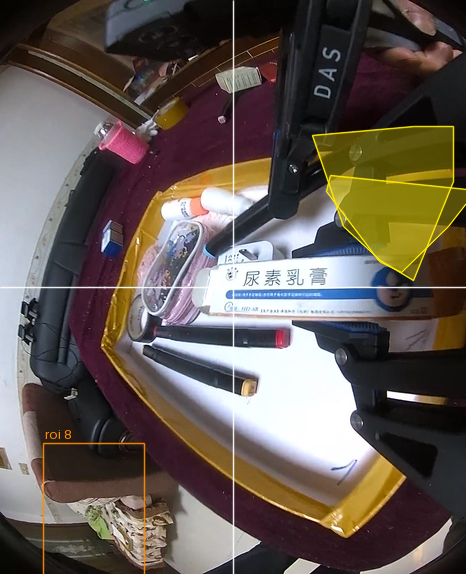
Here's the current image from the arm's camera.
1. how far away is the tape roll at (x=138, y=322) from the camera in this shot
Approximately 243 mm
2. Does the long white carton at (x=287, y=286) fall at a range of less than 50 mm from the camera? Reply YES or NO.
NO
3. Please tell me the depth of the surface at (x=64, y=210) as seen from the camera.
Approximately 1184 mm
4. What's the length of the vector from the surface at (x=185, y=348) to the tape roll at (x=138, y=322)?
Approximately 81 mm
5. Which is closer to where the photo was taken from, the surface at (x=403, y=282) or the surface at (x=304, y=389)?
The surface at (x=403, y=282)
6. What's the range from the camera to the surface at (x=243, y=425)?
Approximately 147 mm
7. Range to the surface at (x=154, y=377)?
Approximately 214 mm
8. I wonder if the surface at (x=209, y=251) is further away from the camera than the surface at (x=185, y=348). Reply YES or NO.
NO
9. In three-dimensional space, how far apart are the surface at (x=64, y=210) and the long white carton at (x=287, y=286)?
Approximately 1829 mm
